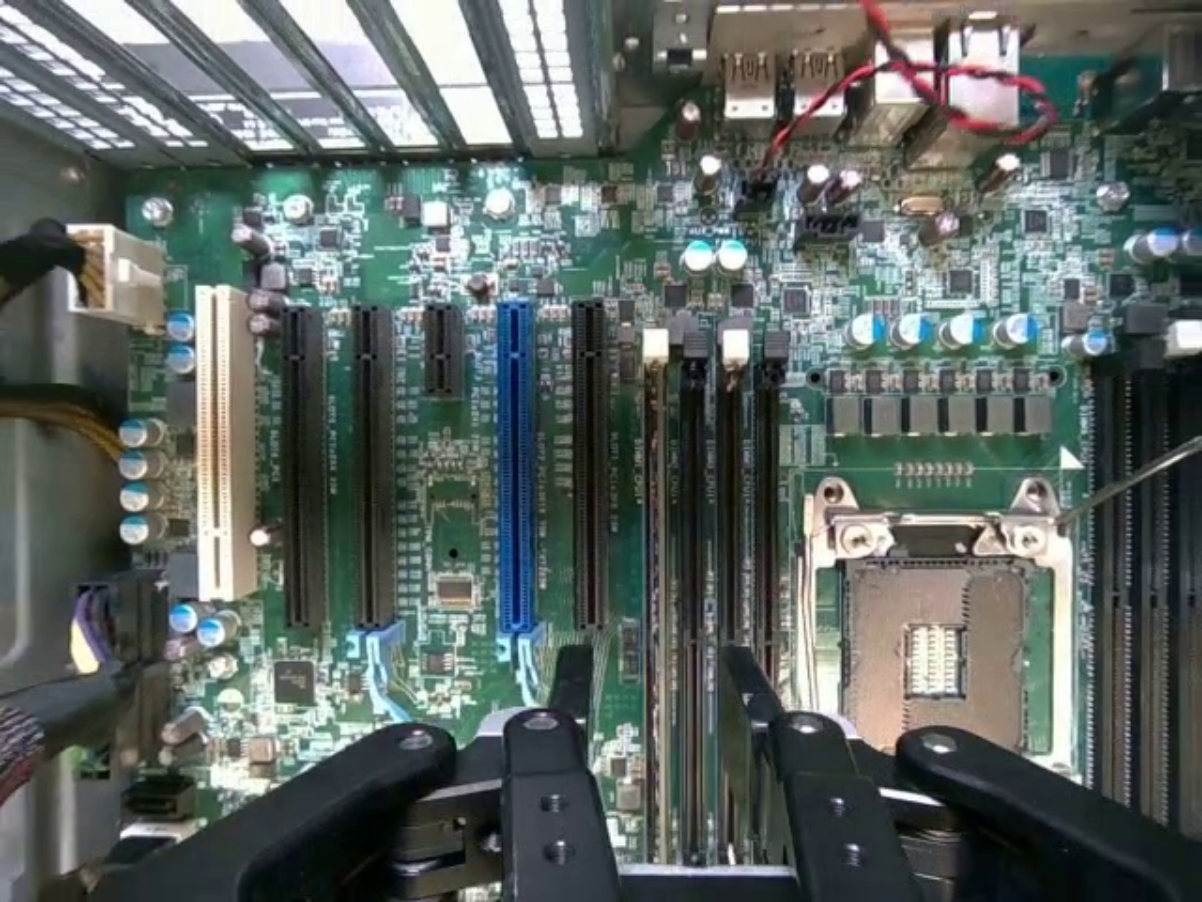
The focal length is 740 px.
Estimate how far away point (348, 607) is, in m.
0.214
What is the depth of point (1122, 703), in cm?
20.4
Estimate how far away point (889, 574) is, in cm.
20.6
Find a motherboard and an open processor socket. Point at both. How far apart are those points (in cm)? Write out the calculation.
Motherboard: at (451, 508), depth ≈ 21.3 cm
Open processor socket: at (932, 649), depth ≈ 20.6 cm
Offset in the image plane ≈ 14.1 cm
Depth offset = 21.3 - 20.6 = 0.7 cm
Straight-line distance = √(offset in the image plane² + depth offset²) = √(14.1² + 0.7²) = 14.1 cm
